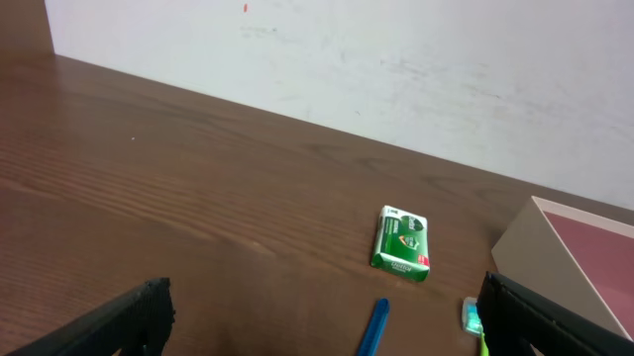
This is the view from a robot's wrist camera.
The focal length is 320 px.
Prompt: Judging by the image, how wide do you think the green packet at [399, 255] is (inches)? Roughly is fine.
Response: Roughly 2 in.

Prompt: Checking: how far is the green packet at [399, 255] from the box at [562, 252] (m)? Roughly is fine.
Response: Roughly 0.14 m.

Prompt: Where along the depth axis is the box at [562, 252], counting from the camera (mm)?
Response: Roughly 289 mm.

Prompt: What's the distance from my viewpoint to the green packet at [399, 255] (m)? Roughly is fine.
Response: Roughly 0.33 m.

